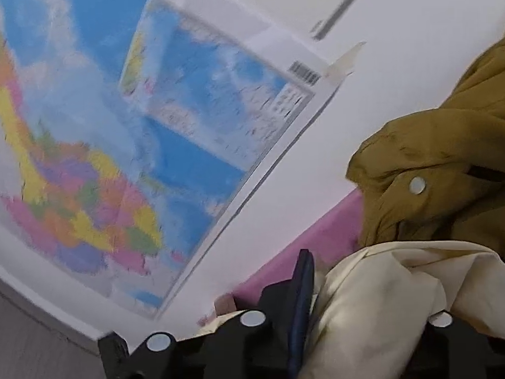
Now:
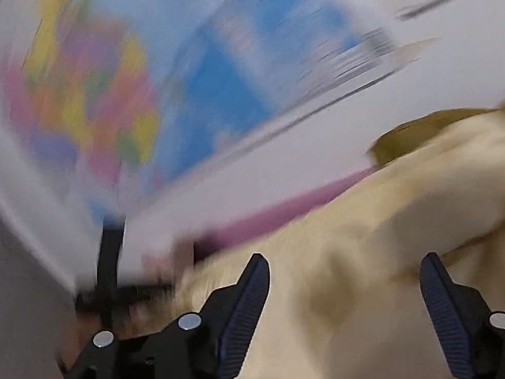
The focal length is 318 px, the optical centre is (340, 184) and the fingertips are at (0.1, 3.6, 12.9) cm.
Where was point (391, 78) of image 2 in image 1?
[335, 101]
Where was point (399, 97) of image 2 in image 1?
[350, 116]
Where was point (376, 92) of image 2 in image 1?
[326, 118]
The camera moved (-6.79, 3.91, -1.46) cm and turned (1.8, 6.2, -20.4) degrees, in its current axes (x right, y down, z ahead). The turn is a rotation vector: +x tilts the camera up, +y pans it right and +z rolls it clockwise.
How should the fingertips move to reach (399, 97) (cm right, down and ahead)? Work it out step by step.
In image 1: (350, 116)
Lens distortion: small
With the camera's turn undone = (350, 116) rotated by (-1.8, -6.2, 20.4) degrees = (337, 128)
Disparity in x = 337 − 399 = -62 px
Pixels from centre = 337 − 340 = -3 px
Depth = (focal length × move right − pixels from centre × move ahead) / disparity = (318 × (-6.79) − (-3) × (-1.46)) / (-62) = (-2159.22 − 4.38) / (-62) = -2163.6 / (-62) = 34.9 cm
Right of the camera ≈ 6.7 cm
Down from the camera ≈ -9.9 cm
From the fingertips = (right, down, depth) − fingertips = (6.7, -9.9, 34.9) − (0.1, 3.6, 12.9) = (6.6, -13.5, 22.0) cm
Would closing now pinch that exact spot? no
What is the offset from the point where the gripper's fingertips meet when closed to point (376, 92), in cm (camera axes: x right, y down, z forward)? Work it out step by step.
In image 1: (326, 118)
Lens distortion: small
With the camera's turn undone = (326, 118) rotated by (-1.8, -6.2, 20.4) degrees = (314, 121)
Disparity in x = 314 − 376 = -62 px
Pixels from centre = 314 − 340 = -26 px
Depth = (focal length × move right − pixels from centre × move ahead) / disparity = (318 × (-6.79) − (-26) × (-1.46)) / (-62) = (-2159.22 − 37.96) / (-62) = -2197.18 / (-62) = 35.4 cm
Right of the camera ≈ 4.1 cm
Down from the camera ≈ -10.6 cm
From the fingertips = (right, down, depth) − fingertips = (4.1, -10.6, 35.4) − (0.1, 3.6, 12.9) = (4.0, -14.2, 22.5) cm
Would closing now pinch that exact spot? no
